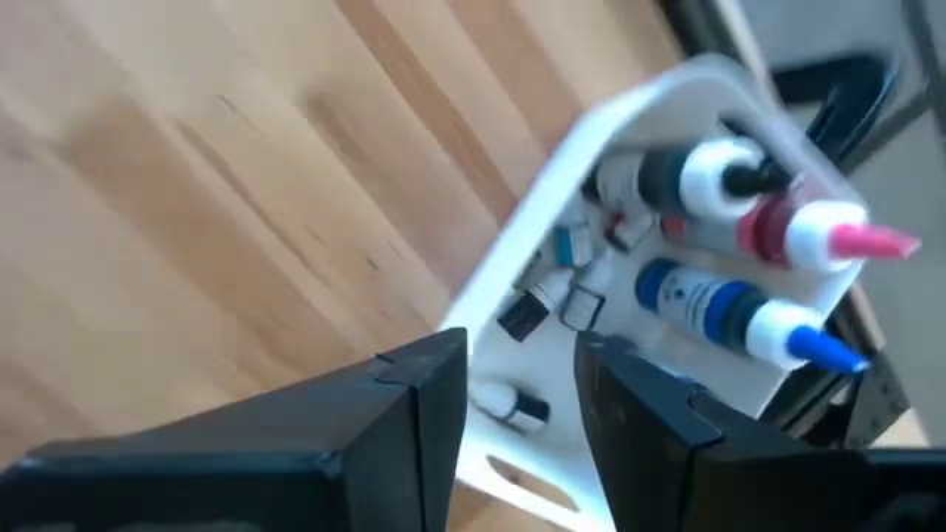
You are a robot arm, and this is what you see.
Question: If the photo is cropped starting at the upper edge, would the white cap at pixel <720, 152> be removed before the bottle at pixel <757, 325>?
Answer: yes

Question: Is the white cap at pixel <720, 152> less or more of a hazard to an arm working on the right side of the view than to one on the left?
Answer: more

